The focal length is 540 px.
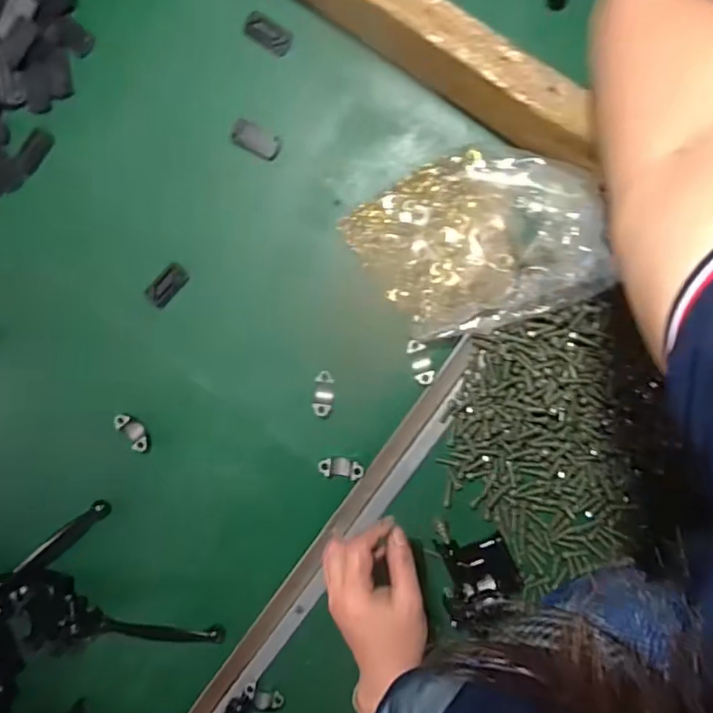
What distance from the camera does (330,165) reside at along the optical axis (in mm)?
522

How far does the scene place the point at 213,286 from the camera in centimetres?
54.7

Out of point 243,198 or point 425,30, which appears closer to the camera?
point 425,30

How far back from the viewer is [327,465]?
0.538 m

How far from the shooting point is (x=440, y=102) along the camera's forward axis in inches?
19.81

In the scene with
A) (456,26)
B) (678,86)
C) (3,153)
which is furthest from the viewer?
(3,153)

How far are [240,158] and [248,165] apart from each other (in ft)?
0.034

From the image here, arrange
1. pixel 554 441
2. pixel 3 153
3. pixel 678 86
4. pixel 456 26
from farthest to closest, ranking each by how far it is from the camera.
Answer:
pixel 3 153 > pixel 554 441 > pixel 456 26 > pixel 678 86

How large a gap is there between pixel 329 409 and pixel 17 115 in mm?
439

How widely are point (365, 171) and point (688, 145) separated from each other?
0.329 metres

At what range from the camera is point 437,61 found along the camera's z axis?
48.9 cm

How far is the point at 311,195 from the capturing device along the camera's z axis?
20.82 inches

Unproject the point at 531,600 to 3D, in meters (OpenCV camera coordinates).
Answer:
(0.174, 0.243, 0.540)

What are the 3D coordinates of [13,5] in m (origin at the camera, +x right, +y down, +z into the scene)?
(-0.336, -0.343, 0.529)

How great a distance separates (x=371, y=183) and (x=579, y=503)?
0.369 m

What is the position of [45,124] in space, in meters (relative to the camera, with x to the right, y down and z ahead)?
(-0.320, -0.239, 0.556)

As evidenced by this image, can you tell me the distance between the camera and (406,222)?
0.484 metres

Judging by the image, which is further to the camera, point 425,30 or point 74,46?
point 74,46

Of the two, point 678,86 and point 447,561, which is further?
point 447,561

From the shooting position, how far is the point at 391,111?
51.0cm

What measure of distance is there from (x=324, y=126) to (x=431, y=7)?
0.482 ft

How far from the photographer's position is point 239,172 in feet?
1.733

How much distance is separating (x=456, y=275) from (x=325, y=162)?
17.0 centimetres
